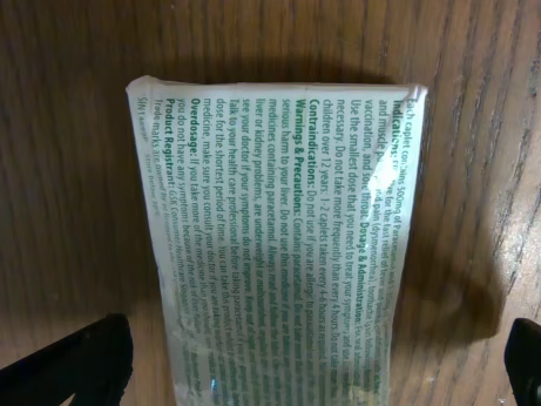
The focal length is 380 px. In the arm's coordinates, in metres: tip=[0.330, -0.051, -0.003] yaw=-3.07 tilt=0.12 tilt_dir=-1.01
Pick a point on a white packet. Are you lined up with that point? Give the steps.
White packet: pixel (278, 162)
Where the gripper would land: (317, 349)
Offset right in the picture ≈ -0.005 m
Offset up in the picture ≈ 0.051 m
Picture right, in the arm's axes = (cos(yaw), sin(yaw)) = (cos(-3.07), sin(-3.07)) = (-0.997, -0.072)
Picture up, in the arm's axes = (-sin(yaw), cos(yaw)) = (0.072, -0.997)
Move = offset right * picture right + offset up * picture up = -0.005 * (-0.997, -0.072) + 0.051 * (0.072, -0.997) = (0.009, -0.050) m
Target = tip + move = (0.330, -0.051) + (0.009, -0.050) = (0.339, -0.101) m
Distance to move = sqrt(0.009^2 + (-0.050)^2) = 0.051 m
Lined up (within 0.02 m)? 0.051 >= 0.02, so no
